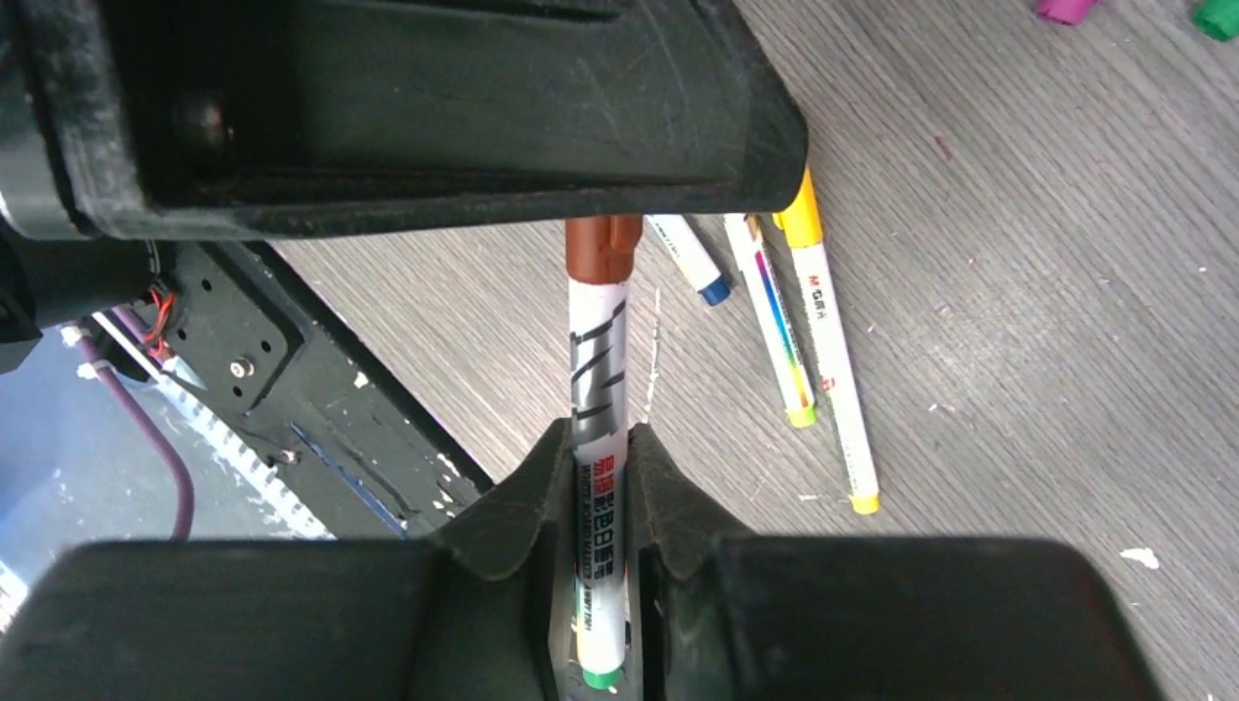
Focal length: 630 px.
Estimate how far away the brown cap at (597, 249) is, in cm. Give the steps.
True size ≈ 1.1 cm
Edge pixels: (567, 249), (634, 249)
Size in pixels = 634 − 567 = 67 px
Distance from the camera = focal length × true size / size in pixels = 630 × 1.1 / 67 = 10.3 cm
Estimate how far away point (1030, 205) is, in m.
0.179
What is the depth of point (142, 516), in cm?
41.5
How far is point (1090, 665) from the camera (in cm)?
3.0
